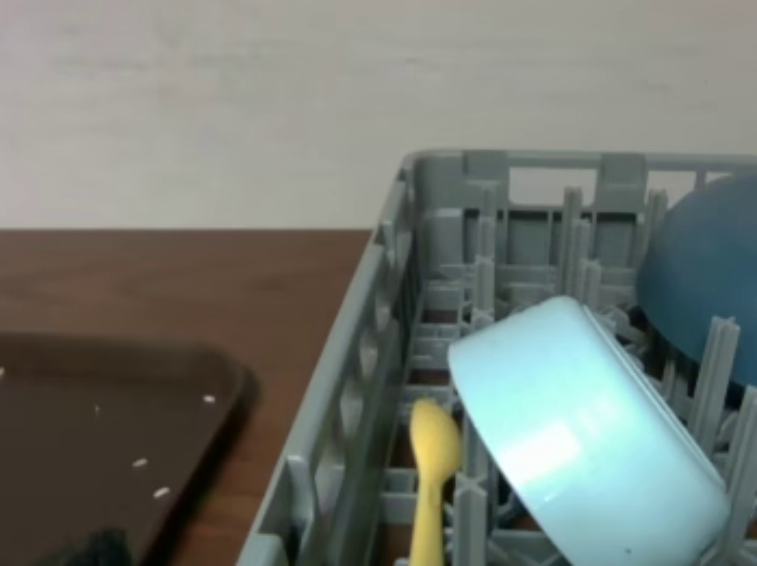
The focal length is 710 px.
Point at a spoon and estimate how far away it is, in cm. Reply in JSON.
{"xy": [434, 432], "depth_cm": 32.7}
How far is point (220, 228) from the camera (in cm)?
60.9
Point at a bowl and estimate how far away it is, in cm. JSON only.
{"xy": [612, 476], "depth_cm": 20.6}
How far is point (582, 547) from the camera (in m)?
0.20
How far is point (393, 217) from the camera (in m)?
0.38
